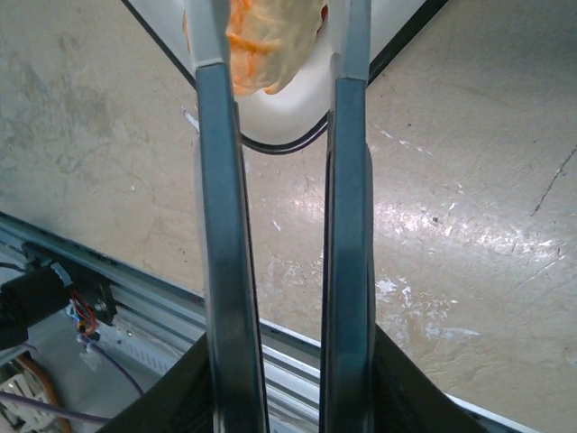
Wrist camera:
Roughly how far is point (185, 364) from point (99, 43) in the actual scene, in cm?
About 28.5 cm, straight-line.
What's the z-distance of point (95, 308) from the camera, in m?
Roughly 0.437 m.
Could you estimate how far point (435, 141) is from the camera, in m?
Somewhere near 0.168 m.
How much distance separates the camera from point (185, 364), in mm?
Estimated at 73 mm.
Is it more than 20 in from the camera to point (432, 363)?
no
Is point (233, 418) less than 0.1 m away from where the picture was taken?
yes
